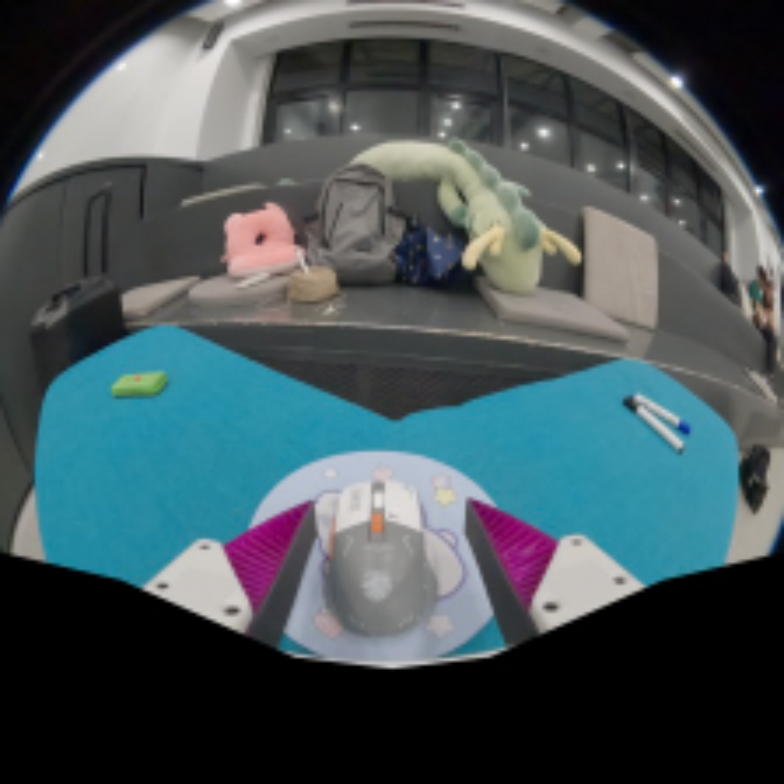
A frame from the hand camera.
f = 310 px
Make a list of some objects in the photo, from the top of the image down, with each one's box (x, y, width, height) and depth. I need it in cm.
- green dragon plush toy: [354, 140, 227, 154]; 77.2 cm
- gray backpack: [304, 164, 102, 120]; 91.3 cm
- pink plush pillow: [220, 203, 81, 73]; 100.8 cm
- beige seat cushion: [584, 206, 74, 123]; 94.1 cm
- dark blue bag: [396, 217, 76, 70]; 94.5 cm
- beige seat cushion: [476, 276, 154, 67]; 82.5 cm
- beige seat cushion: [122, 276, 78, 42]; 76.0 cm
- beige seat cushion: [189, 276, 98, 32]; 78.9 cm
- green eraser: [112, 371, 56, 25]; 34.8 cm
- gray computer mouse: [326, 480, 112, 157]; 14.8 cm

